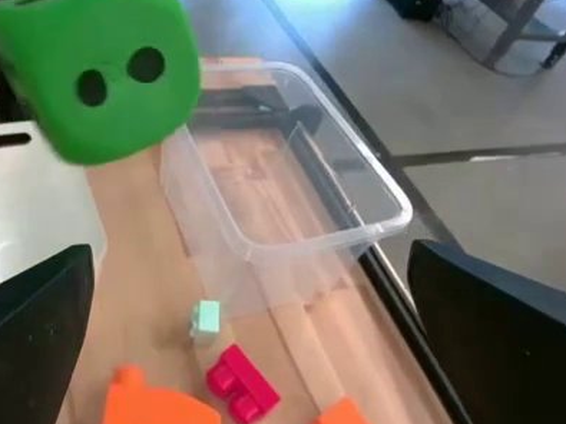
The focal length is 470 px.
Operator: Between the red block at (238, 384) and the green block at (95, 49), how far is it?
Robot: ~32.3 cm.
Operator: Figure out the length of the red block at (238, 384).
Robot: ~5.9 cm.
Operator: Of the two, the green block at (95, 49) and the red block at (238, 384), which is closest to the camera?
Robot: The green block.
